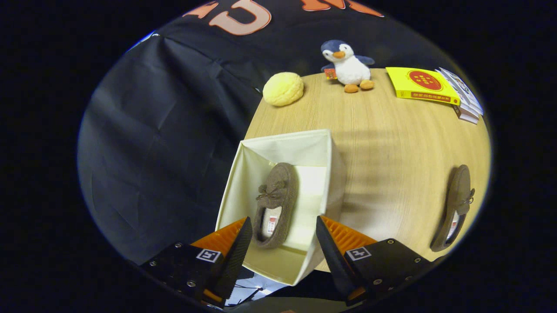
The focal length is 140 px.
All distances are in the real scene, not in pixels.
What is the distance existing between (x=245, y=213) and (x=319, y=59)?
78.9 centimetres

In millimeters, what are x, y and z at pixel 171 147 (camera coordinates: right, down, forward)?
(-594, -89, 579)

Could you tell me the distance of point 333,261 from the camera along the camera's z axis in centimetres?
7.2

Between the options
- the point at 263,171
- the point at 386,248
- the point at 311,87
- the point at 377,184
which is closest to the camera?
the point at 386,248

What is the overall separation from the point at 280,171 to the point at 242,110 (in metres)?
0.787

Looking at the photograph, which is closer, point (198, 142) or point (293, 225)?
point (293, 225)

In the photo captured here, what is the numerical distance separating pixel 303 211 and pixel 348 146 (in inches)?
8.58

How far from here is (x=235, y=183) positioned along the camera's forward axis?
29.4 centimetres

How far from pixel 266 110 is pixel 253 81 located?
0.449m

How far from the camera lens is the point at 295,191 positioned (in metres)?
0.334

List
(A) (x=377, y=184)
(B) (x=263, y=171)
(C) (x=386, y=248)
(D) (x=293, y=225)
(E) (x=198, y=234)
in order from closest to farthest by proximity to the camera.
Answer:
(C) (x=386, y=248) < (A) (x=377, y=184) < (D) (x=293, y=225) < (B) (x=263, y=171) < (E) (x=198, y=234)

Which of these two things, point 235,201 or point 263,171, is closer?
point 235,201

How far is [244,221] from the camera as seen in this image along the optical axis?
0.444 ft

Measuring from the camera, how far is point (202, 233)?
0.691m

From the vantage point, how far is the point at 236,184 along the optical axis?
29.5 cm

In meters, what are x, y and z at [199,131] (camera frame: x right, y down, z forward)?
(-0.495, -0.205, 0.719)

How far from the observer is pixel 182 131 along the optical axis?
2.056 feet

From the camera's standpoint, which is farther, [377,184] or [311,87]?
[311,87]

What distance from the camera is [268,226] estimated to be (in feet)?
1.066

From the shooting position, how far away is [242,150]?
308 millimetres

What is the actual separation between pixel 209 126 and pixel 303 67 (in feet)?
2.218

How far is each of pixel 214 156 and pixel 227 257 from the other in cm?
85.6

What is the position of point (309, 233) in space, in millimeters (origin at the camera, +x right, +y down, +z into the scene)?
(61, 195, 296)
